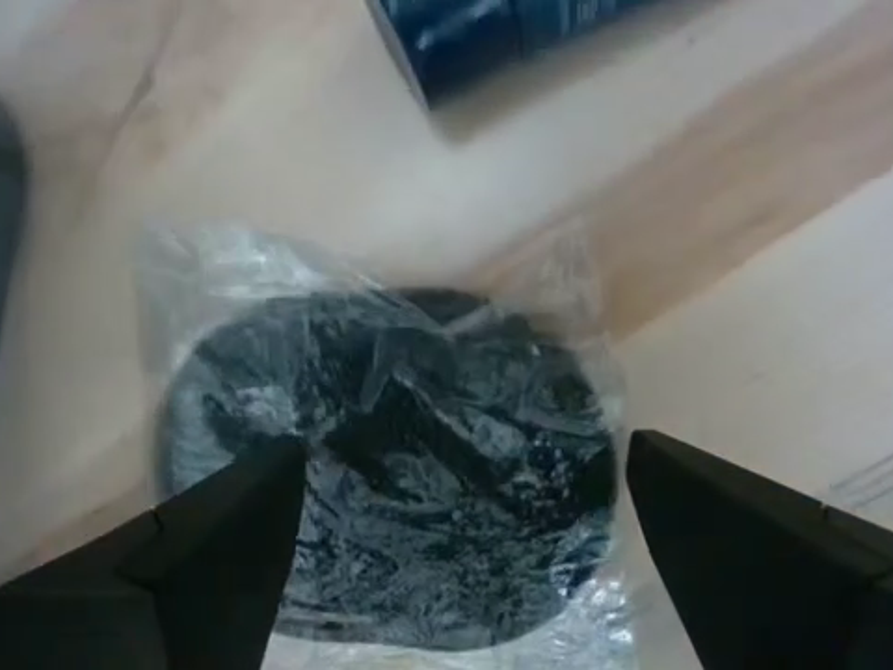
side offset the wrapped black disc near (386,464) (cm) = left by 1.7
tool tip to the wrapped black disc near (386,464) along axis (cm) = 1.6
